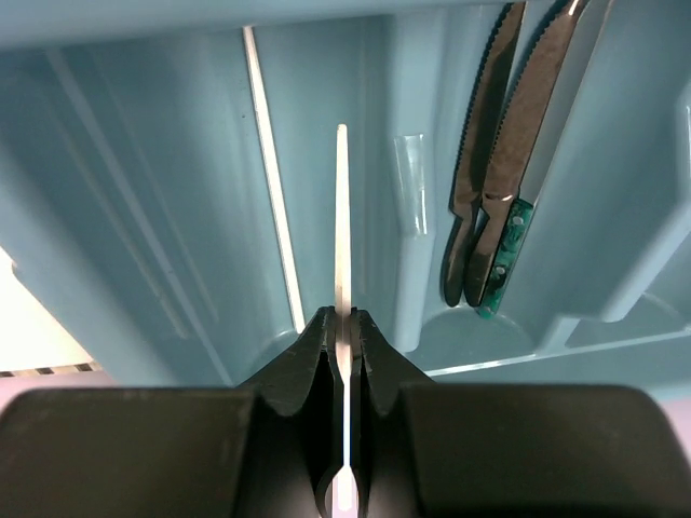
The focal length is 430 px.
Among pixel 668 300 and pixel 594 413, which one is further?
pixel 668 300

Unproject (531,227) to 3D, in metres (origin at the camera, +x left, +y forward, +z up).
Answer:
(-0.118, 0.264, 0.019)

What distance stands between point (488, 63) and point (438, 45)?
0.211 feet

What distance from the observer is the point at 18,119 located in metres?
0.106

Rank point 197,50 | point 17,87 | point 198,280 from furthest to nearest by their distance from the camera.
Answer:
point 198,280 > point 197,50 > point 17,87

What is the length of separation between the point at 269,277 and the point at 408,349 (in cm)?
9.7

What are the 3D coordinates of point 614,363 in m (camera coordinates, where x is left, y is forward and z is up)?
(-0.204, 0.314, -0.079)

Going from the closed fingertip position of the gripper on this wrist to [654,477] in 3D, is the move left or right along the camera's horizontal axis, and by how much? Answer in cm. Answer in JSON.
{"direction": "right", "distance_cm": 2.2}

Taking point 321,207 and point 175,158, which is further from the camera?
point 321,207

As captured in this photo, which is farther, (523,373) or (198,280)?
(523,373)

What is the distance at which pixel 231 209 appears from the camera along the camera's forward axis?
0.724 ft

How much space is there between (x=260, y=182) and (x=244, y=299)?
81 millimetres

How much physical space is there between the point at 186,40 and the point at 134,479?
170 millimetres

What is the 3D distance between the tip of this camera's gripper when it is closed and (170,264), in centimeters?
8.9

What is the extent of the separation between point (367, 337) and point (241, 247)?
0.478 feet

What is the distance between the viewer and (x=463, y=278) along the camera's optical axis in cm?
30.7

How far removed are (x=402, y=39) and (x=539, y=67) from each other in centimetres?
9.3

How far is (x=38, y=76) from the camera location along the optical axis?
0.113 metres

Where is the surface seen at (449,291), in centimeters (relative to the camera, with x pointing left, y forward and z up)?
(-7.9, 31.3, -2.6)

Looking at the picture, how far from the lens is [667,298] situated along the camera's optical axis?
325 millimetres

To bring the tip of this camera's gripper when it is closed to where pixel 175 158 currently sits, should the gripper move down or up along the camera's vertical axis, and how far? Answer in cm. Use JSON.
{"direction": "up", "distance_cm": 6.3}

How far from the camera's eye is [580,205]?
0.234 meters

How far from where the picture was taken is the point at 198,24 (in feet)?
0.286

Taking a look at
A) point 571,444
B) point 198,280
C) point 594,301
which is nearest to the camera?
point 571,444

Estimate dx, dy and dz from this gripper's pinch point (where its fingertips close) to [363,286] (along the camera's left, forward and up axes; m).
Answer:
(-0.013, 0.105, 0.003)

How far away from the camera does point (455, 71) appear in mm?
192

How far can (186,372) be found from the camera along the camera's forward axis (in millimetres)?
214
